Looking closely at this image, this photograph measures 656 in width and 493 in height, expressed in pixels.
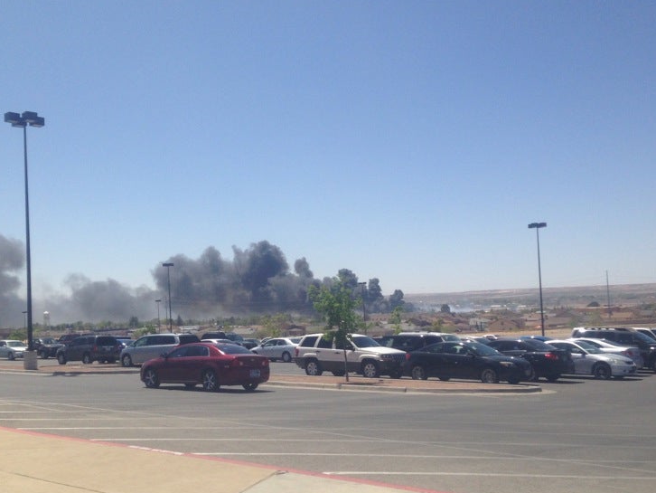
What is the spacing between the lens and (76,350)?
137 feet

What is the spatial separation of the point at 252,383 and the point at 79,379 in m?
9.94

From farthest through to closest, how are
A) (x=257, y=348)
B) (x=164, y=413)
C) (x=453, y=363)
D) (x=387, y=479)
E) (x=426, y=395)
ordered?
(x=257, y=348) → (x=453, y=363) → (x=426, y=395) → (x=164, y=413) → (x=387, y=479)

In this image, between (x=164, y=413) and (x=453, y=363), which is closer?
(x=164, y=413)

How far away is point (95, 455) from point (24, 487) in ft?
6.27

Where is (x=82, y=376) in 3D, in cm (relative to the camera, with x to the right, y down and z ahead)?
(-985, 523, 3268)

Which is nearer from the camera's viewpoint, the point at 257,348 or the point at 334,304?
the point at 334,304

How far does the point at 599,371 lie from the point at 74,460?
22961 mm

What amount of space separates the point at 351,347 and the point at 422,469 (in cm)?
1900

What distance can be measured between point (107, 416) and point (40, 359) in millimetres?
36894

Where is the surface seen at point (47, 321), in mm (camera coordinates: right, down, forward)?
(-24977, 6700, 72601)

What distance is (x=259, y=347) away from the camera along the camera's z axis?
46469 millimetres

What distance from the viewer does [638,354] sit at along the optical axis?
31.7m

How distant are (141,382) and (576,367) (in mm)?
15853

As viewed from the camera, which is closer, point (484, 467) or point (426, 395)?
point (484, 467)

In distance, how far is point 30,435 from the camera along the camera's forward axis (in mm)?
13158

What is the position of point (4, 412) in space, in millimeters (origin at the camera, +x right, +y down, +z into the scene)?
(-7023, 3599, 17658)

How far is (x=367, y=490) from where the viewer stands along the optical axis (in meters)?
8.74

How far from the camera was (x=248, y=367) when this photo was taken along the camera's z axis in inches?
929

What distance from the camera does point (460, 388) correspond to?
23337 mm

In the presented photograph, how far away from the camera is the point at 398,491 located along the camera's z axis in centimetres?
870

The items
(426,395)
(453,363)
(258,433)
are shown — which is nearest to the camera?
(258,433)

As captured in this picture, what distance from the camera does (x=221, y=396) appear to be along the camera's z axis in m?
22.1
